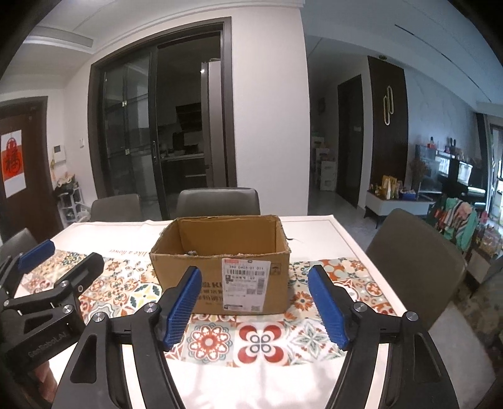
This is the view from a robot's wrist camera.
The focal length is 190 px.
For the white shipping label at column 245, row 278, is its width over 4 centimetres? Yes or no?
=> Yes.
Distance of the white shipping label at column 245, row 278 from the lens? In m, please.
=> 0.298 metres.
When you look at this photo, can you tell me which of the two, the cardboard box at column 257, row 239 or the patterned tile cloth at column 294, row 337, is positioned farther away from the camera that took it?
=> The cardboard box.
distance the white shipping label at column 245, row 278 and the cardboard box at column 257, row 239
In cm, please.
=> 14.2 centimetres.
